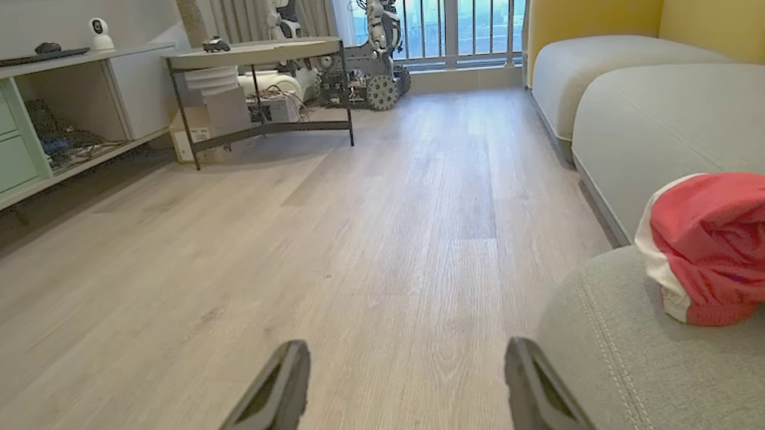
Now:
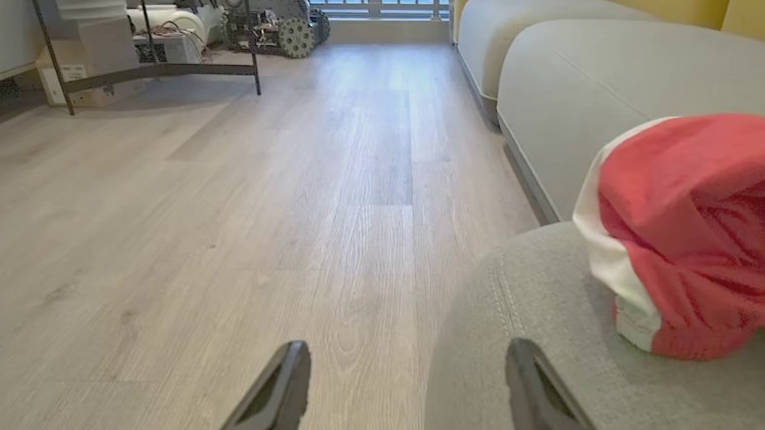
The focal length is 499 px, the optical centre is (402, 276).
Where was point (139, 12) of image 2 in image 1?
[248, 78]
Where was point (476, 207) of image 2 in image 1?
[555, 239]
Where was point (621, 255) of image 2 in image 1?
[664, 261]
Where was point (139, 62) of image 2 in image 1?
[251, 122]
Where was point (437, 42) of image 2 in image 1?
[511, 87]
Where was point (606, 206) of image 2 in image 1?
[656, 232]
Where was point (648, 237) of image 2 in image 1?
[680, 250]
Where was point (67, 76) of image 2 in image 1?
[195, 137]
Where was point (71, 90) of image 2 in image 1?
[198, 149]
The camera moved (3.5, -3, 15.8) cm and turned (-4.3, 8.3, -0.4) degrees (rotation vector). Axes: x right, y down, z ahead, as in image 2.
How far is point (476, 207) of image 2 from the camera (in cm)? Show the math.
Same point in image 1: (555, 239)
Lens distortion: small
Without the rotation = (555, 239) rotated by (4.3, -8.3, 0.4) degrees = (480, 204)
Parallax in x = 480 − 476 = 4 px, too small to triangulate
Estimated depth ≈ 120.4 cm
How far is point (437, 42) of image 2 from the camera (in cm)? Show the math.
Same point in image 1: (511, 87)
Lens distortion: small
Without the rotation = (511, 87) rotated by (4.3, -8.3, 0.4) degrees = (441, 48)
Parallax in y = 48 − 42 = 6 px, too small to triangulate
Estimated depth ≈ 324.7 cm
